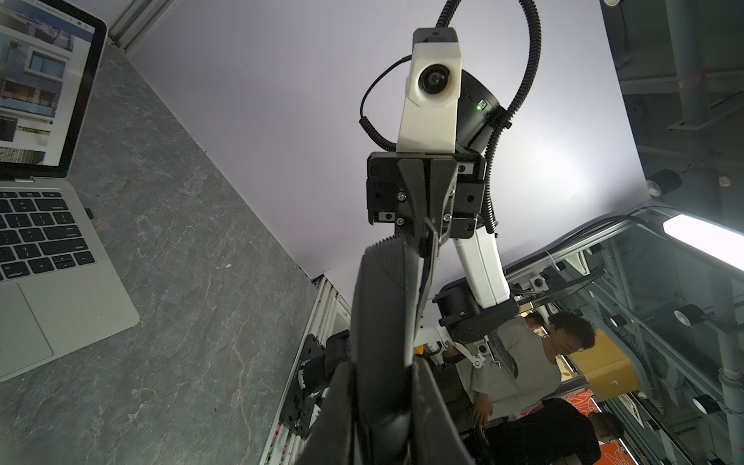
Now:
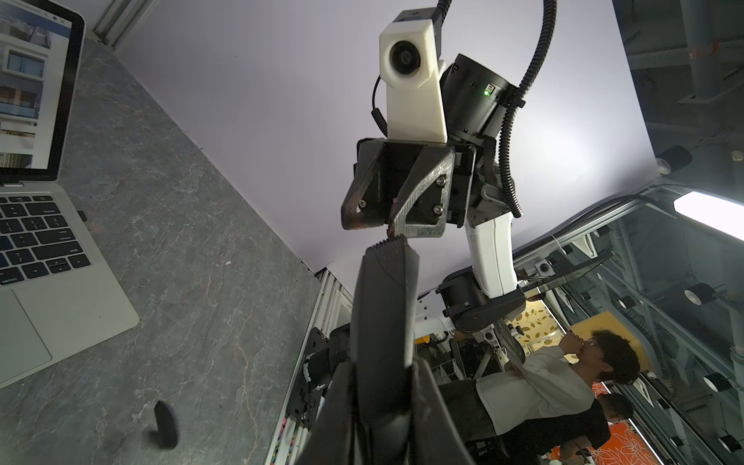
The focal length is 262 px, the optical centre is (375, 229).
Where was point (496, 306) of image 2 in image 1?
[490, 316]
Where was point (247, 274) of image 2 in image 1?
[246, 278]
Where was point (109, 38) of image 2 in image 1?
[122, 41]
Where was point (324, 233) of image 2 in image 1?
[323, 239]
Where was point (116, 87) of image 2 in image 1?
[127, 89]
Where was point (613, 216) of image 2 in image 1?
[605, 234]
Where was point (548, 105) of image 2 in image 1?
[541, 123]
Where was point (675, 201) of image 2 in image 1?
[665, 223]
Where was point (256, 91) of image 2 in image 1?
[263, 99]
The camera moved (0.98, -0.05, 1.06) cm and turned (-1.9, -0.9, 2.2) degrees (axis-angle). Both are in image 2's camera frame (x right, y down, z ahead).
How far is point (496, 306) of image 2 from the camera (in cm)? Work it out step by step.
In image 1: (490, 316)
Lens distortion: small
With the camera's turn undone = (490, 316) rotated by (1.9, 0.9, -2.2) degrees = (497, 303)
Disparity in y = 303 - 306 = -3 px, too small to triangulate
Estimated depth ≈ 42.1 cm
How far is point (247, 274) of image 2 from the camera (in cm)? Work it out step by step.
In image 1: (246, 278)
Lens distortion: small
With the camera's turn undone = (246, 278) rotated by (1.9, 0.9, -2.2) degrees = (254, 273)
Disparity in x = 254 - 247 = 7 px, too small to triangulate
Estimated depth ≈ 57.1 cm
